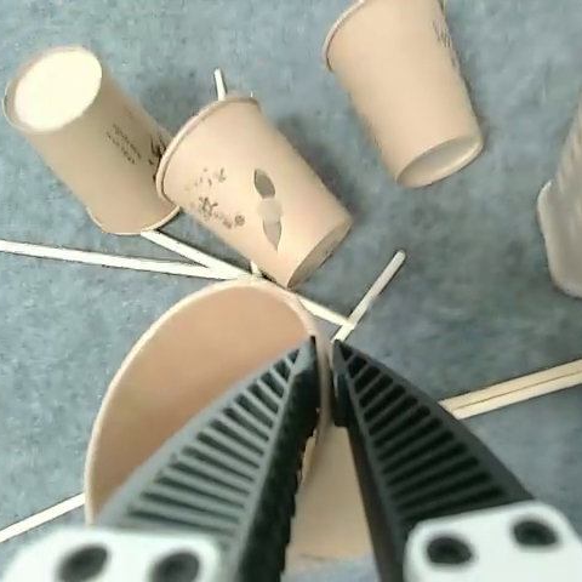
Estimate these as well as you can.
The breadth of the brown paper cup at (100, 142) is about 57 mm.
The scene depth at the brown paper cup at (100, 142) is 274 mm.
